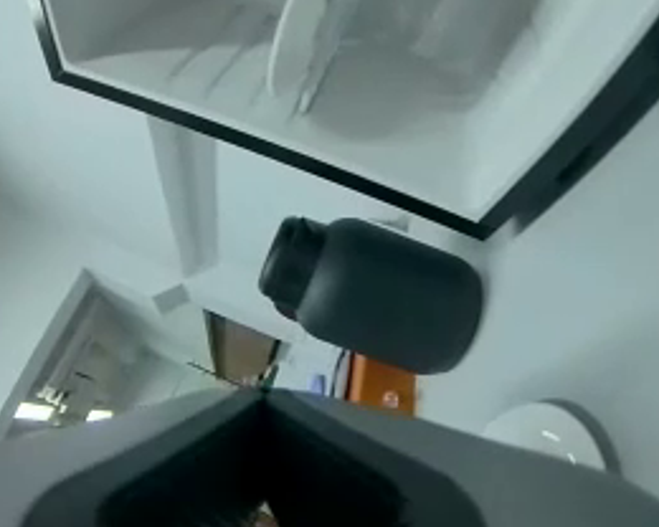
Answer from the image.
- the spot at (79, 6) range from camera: 0.255 m
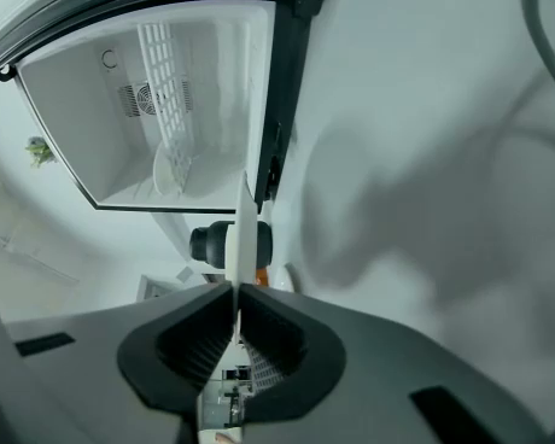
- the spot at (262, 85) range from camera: 0.203 m
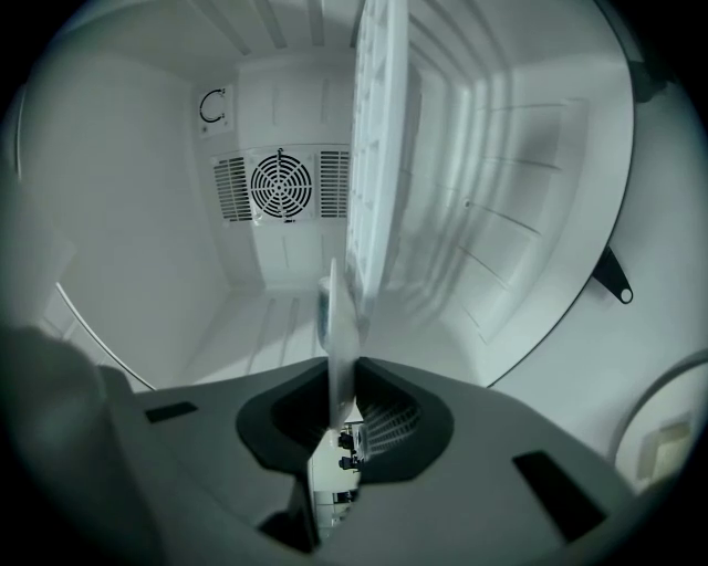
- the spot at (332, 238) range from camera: 0.248 m
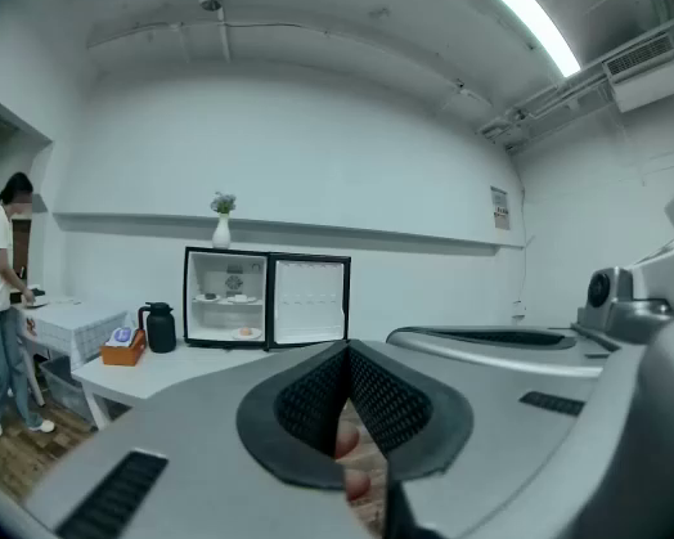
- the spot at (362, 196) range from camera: 1.490 m
